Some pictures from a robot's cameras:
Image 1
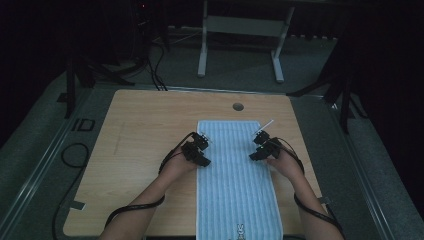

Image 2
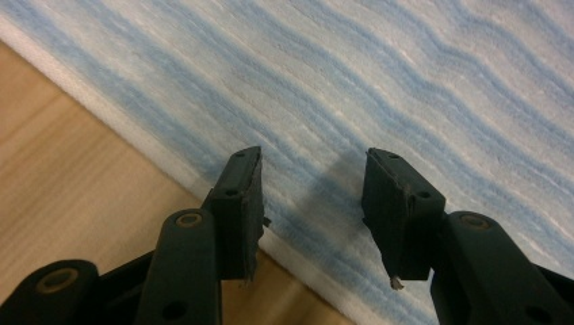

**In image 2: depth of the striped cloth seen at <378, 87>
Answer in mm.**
Approximately 136 mm

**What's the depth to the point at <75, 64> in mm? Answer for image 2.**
Approximately 128 mm

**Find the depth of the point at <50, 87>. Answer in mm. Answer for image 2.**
Approximately 126 mm

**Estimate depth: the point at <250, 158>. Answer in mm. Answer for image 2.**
Approximately 94 mm

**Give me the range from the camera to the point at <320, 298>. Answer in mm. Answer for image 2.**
Approximately 124 mm

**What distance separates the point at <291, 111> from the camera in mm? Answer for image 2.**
Approximately 132 mm

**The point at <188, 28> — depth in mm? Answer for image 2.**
Approximately 134 mm

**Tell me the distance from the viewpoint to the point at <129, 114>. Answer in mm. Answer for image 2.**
Approximately 127 mm

